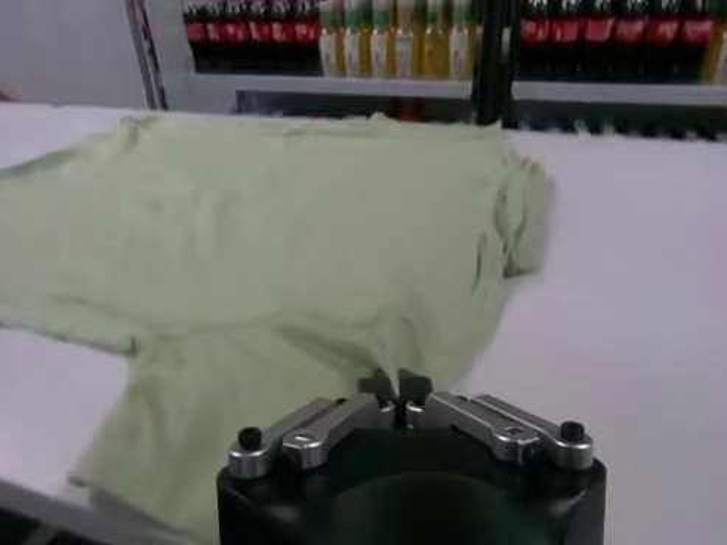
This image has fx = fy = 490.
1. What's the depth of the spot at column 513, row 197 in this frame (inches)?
17.4 in
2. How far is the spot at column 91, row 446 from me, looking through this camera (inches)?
9.2 in
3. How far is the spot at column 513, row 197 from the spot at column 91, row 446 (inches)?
14.5 in
